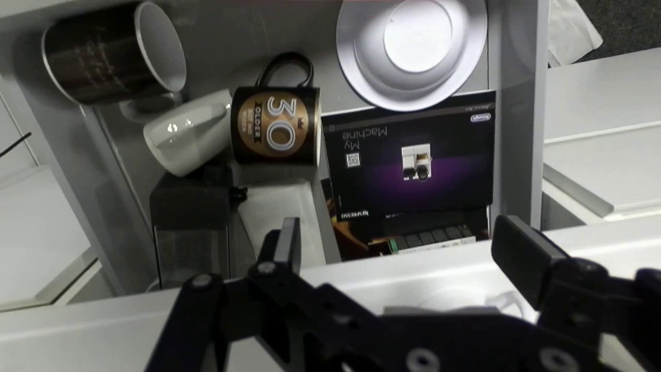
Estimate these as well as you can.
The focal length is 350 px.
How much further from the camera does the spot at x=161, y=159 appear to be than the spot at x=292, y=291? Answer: Around 28.6 centimeters
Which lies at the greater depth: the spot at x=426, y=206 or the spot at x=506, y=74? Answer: The spot at x=426, y=206
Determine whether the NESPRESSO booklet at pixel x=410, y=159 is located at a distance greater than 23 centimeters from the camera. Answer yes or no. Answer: Yes
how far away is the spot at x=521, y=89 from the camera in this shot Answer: Around 37.9 centimeters
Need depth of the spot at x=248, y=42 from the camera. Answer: Around 40.7 centimeters
